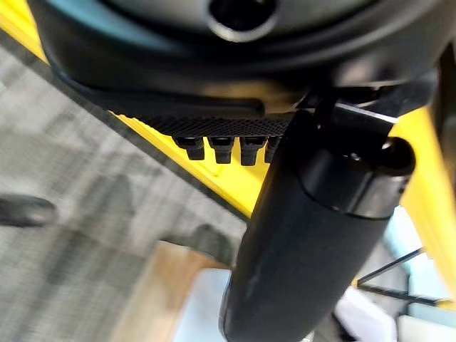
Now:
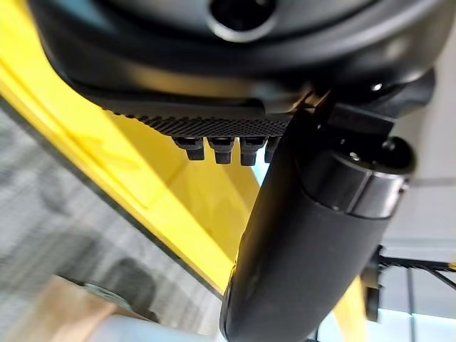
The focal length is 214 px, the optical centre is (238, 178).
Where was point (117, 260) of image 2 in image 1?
[200, 226]
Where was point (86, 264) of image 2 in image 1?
[178, 231]
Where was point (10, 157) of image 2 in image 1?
[107, 153]
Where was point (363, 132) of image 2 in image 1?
on the gripper
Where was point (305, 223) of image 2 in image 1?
on the gripper
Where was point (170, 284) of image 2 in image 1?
hidden
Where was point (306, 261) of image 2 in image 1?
on the gripper
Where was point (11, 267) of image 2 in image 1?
[127, 236]
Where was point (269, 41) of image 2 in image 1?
on the gripper
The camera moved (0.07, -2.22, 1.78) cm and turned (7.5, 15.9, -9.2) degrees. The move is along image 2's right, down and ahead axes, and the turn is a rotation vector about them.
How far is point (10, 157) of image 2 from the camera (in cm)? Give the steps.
Match in image 1: (107, 153)
Lens distortion: small
Without the rotation = (107, 153) rotated by (-7.5, -15.9, 9.2) degrees = (14, 148)
Shift in y = 148 - 157 = -9 px, too small to triangulate
Depth ≈ 44.2 cm
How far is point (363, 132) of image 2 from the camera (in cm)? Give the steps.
Match in image 1: it moves with the camera, so can't triangulate
Depth ≈ 5.4 cm
